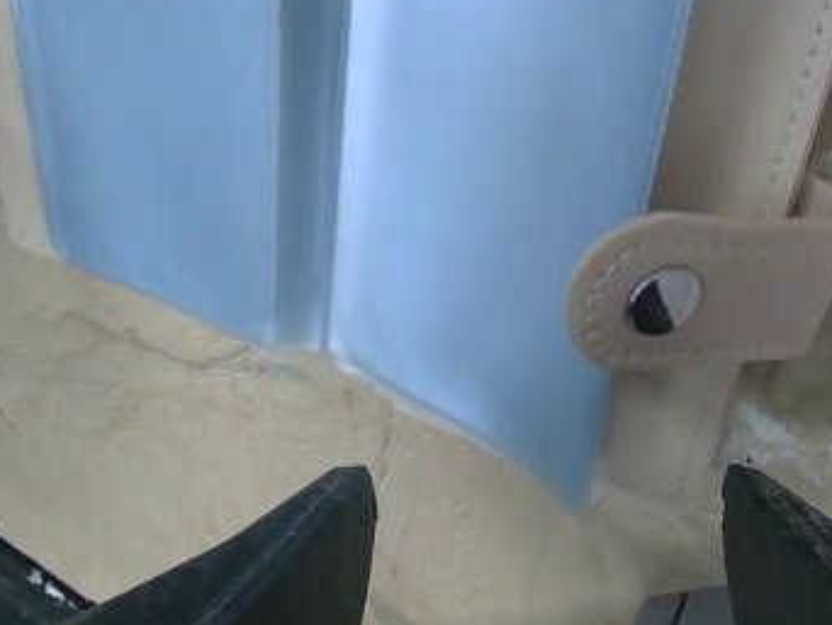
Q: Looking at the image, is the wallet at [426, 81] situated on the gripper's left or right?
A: The lateral correction needed for the wallet at [426, 81] is to the left.
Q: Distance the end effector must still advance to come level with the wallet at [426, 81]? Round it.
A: To be level with the wallet at [426, 81], the gripper must still advance 4 centimeters.
